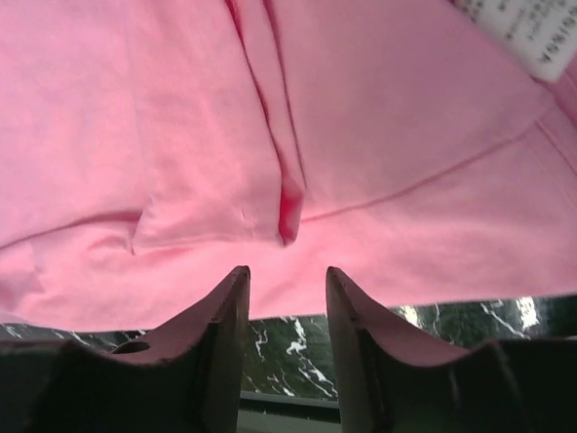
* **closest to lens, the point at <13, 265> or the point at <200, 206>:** point at <200, 206>
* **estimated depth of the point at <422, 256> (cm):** 17.5
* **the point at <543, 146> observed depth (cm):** 13.0
